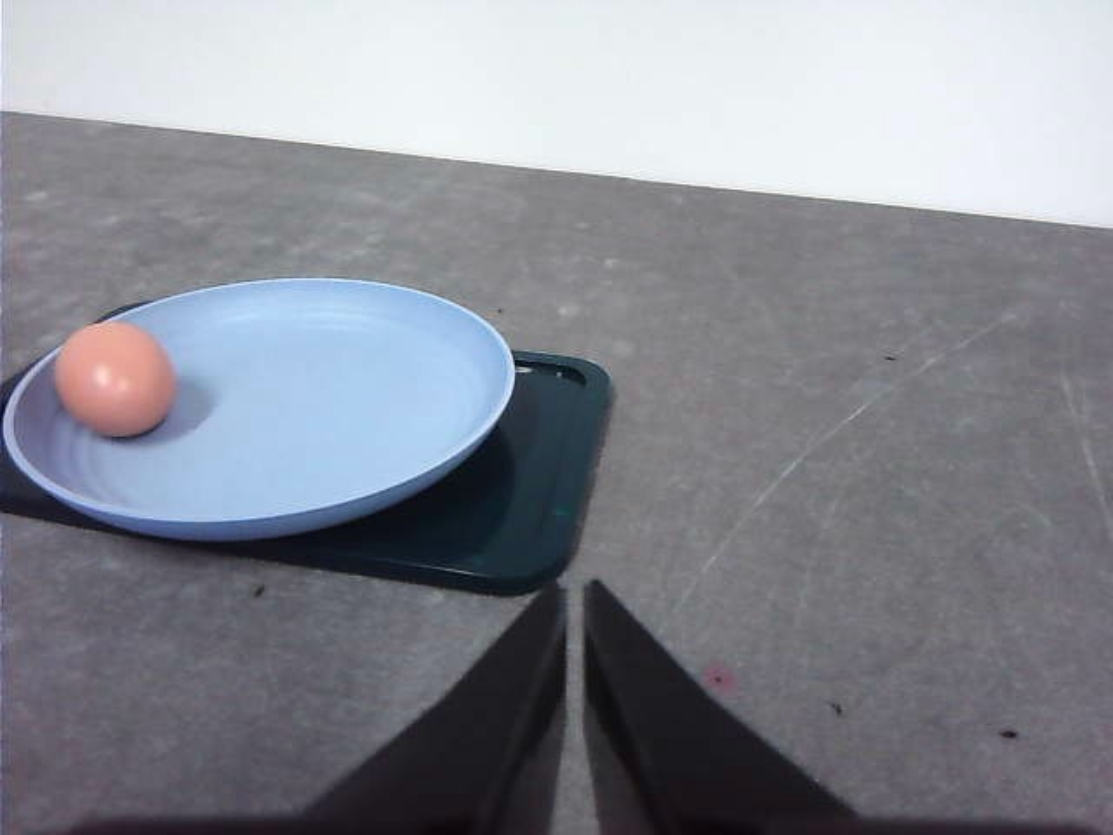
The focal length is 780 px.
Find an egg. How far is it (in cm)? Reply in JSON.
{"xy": [113, 373], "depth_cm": 30.7}
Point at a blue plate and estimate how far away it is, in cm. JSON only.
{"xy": [334, 395], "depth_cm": 36.0}
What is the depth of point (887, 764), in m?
0.23
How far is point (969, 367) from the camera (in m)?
0.44
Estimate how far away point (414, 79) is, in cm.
68.3
